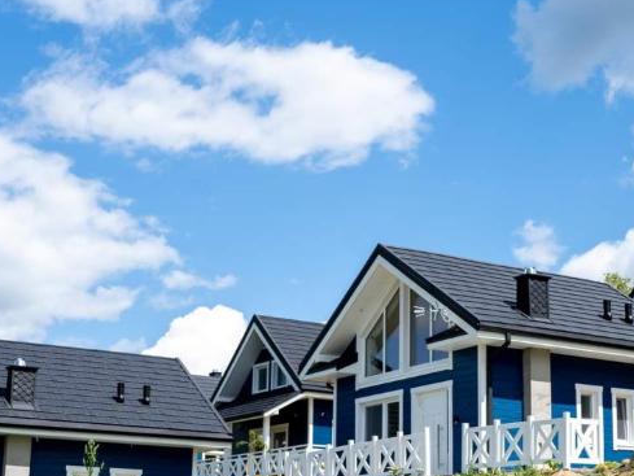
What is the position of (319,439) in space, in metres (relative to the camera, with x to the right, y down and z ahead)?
(0.09, 6.26, 36.57)

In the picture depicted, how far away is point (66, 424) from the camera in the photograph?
2786 centimetres

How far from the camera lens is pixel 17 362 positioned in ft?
95.9

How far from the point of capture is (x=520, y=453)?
21532mm

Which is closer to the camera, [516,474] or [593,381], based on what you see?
[516,474]

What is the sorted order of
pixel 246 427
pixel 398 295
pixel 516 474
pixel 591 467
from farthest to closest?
1. pixel 246 427
2. pixel 398 295
3. pixel 591 467
4. pixel 516 474

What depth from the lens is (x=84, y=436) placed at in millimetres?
28158

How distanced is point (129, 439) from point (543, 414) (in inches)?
410

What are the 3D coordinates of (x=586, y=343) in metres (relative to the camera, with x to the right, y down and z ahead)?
(5.67, 2.21, 24.25)

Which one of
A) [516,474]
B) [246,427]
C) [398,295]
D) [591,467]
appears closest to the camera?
[516,474]

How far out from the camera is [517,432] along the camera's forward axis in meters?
22.4

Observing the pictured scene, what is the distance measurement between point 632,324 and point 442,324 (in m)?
5.01

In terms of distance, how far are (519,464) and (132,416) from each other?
1143 centimetres

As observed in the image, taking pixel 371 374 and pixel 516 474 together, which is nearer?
pixel 516 474

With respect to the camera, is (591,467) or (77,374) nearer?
(591,467)

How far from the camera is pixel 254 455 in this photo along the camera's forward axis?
1254 inches

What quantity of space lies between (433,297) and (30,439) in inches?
405

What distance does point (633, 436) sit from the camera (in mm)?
25244

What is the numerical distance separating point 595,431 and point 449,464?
3109 millimetres

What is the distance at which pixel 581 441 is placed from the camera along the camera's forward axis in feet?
70.2

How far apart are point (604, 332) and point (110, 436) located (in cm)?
1189

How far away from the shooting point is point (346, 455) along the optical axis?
2486 cm

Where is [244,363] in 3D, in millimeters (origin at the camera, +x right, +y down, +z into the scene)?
(-2426, 4249, 39928)
